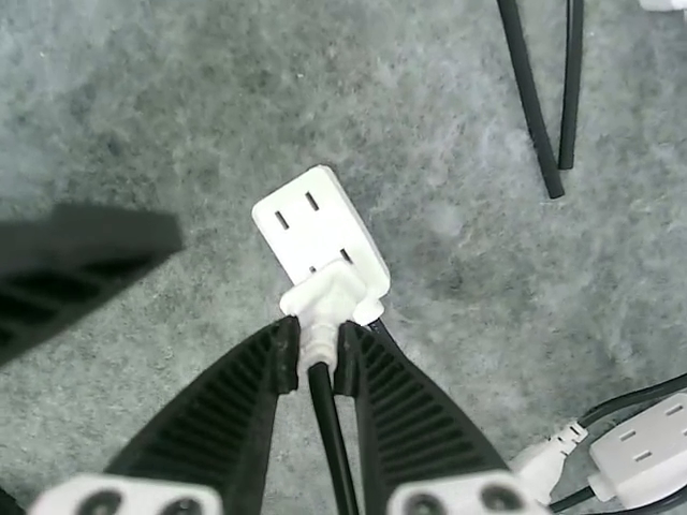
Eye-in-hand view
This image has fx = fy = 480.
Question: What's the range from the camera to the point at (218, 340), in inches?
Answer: 7.7

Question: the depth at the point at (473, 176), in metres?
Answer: 0.179

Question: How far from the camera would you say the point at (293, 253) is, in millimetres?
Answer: 166

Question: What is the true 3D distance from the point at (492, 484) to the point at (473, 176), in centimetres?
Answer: 12.3

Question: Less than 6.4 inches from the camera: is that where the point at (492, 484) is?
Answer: yes

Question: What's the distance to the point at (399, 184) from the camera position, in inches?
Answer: 7.0

